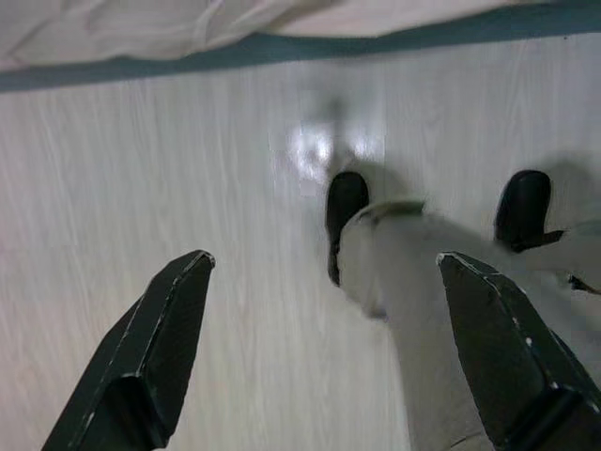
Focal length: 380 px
The depth of pixel (360, 71) is 600mm.
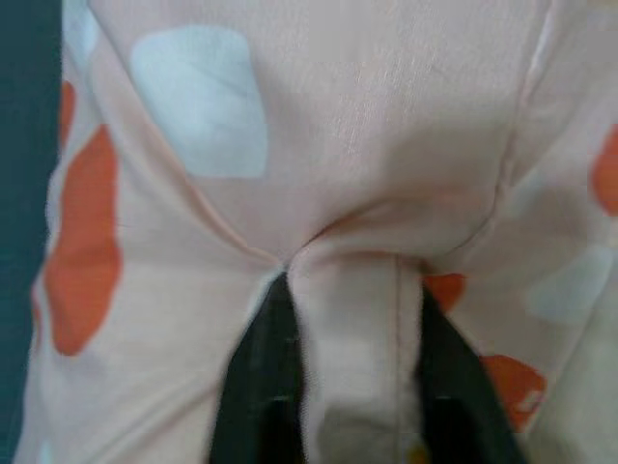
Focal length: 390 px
The depth of pixel (343, 254) is 81mm.
